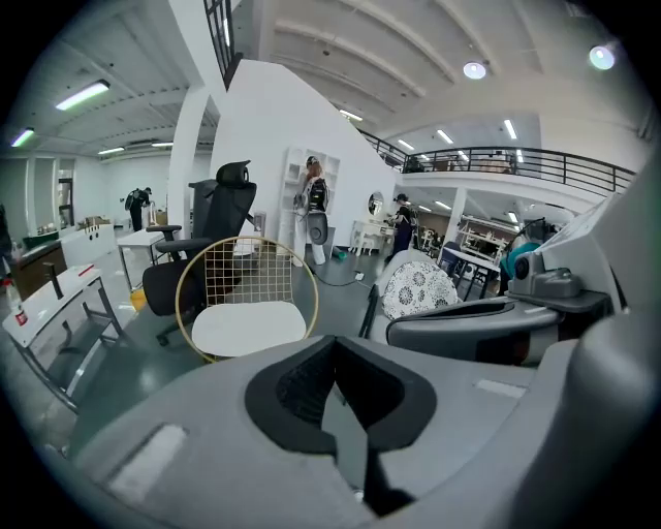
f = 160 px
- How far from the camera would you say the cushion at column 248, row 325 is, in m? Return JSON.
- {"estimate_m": 0.501}
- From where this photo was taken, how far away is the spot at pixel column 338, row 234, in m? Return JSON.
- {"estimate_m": 3.157}
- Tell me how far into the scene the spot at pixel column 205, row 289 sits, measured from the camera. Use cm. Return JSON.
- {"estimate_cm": 59.9}
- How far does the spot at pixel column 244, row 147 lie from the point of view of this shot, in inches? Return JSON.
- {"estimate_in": 81.0}
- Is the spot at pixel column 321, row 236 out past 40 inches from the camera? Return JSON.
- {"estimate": true}
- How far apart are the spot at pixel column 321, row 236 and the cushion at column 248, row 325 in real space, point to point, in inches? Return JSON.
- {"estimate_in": 61.8}
